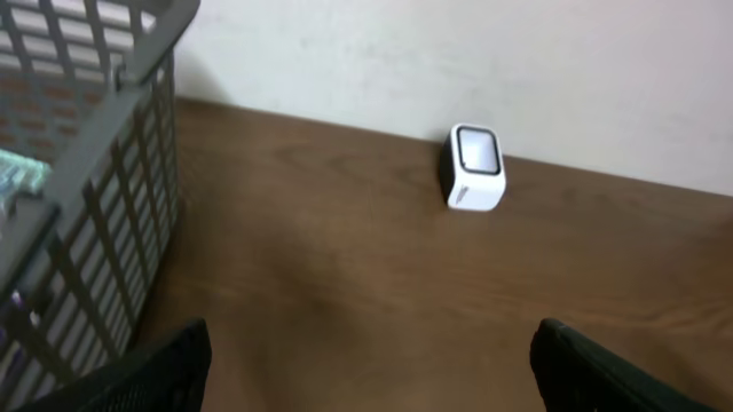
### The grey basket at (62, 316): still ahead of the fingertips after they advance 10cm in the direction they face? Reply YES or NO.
NO

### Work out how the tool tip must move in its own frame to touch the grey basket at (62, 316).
Left by 16.6cm, down by 6.9cm, forward by 8.1cm

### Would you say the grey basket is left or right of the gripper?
Left

